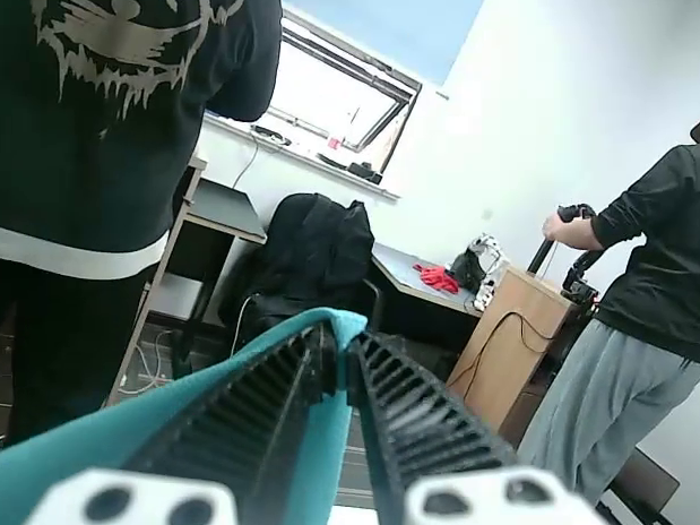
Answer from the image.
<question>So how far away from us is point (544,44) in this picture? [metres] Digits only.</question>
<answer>2.317</answer>
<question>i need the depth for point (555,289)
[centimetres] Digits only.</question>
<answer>185.5</answer>
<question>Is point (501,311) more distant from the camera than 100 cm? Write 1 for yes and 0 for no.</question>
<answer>1</answer>
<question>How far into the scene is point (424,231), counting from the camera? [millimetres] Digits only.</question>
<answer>2511</answer>
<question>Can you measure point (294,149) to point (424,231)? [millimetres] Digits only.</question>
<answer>770</answer>
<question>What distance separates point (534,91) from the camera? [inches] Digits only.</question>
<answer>94.2</answer>
